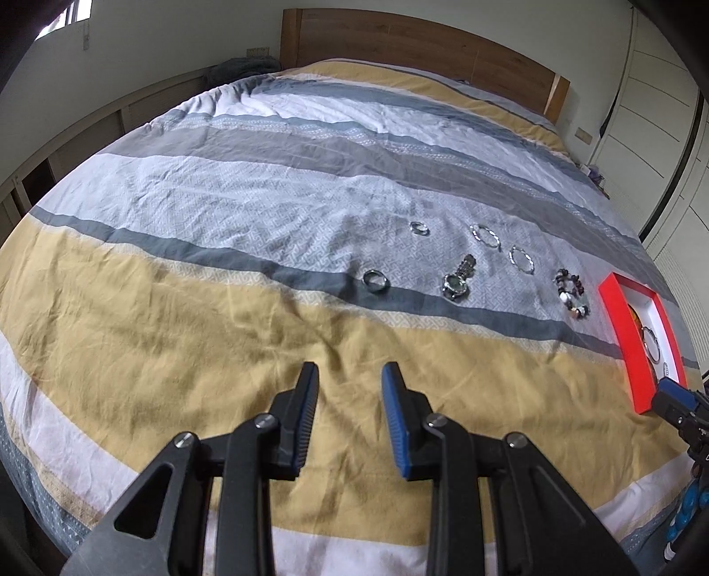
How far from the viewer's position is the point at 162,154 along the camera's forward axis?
339 mm

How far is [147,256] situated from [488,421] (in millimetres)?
321

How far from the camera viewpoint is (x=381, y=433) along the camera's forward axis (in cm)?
15.3

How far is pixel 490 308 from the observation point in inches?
9.05

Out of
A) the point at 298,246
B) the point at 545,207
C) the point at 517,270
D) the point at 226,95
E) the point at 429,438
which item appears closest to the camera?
the point at 429,438

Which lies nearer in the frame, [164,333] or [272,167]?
[164,333]

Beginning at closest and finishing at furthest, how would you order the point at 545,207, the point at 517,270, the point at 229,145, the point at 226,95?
the point at 517,270
the point at 229,145
the point at 545,207
the point at 226,95

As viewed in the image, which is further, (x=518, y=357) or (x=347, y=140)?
(x=347, y=140)

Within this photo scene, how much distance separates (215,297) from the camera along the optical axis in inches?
7.66

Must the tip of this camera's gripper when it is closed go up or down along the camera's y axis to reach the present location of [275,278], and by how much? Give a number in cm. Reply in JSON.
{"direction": "up", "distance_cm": 5.1}

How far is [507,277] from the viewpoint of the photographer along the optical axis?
0.838 ft

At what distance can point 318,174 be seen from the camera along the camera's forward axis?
33.1cm

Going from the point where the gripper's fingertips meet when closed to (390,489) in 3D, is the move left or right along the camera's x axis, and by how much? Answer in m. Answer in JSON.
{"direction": "right", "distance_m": 0.023}

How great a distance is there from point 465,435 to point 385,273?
0.178 metres

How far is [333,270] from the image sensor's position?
0.752ft

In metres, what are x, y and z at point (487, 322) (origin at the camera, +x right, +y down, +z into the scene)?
(0.121, 0.022, 0.221)

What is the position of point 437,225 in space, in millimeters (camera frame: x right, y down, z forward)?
(96, -81, 285)

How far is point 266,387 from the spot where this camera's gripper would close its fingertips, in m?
0.068

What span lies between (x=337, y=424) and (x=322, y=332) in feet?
0.221

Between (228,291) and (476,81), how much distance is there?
1818 millimetres

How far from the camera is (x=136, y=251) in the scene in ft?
0.672

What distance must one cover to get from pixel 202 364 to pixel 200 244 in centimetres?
12.1

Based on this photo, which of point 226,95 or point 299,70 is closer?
point 226,95

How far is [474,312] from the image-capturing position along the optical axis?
22.6 centimetres

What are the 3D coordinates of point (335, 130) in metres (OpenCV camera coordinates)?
(-0.031, -0.330, 0.462)

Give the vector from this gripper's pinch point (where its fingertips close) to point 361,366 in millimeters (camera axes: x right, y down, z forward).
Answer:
(8, 12, 52)

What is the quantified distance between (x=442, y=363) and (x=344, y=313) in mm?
83
